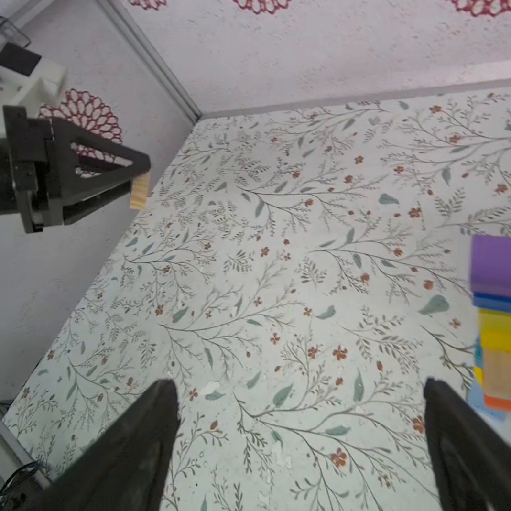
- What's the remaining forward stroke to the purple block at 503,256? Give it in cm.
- 8.7cm
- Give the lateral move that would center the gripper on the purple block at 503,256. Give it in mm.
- 115mm right
